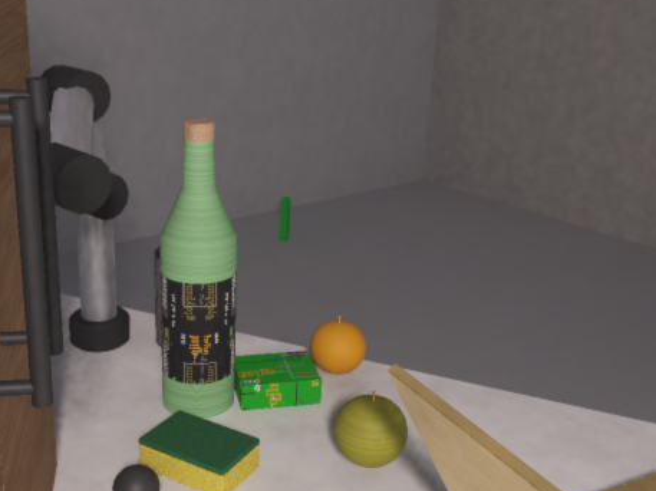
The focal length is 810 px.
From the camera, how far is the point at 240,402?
0.857m

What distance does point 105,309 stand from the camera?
0.956 meters

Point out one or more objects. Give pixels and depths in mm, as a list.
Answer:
- box [276, 381]: 858 mm
- bottle [198, 286]: 786 mm
- ball [135, 488]: 671 mm
- sponge [200, 454]: 721 mm

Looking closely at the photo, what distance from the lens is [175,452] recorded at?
2.368 feet

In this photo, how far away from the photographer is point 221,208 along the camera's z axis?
792 millimetres

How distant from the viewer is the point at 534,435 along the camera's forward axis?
33.10 inches

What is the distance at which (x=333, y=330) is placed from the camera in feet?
3.011

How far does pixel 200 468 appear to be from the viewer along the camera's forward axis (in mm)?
713

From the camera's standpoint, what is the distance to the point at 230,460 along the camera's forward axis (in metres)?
0.716
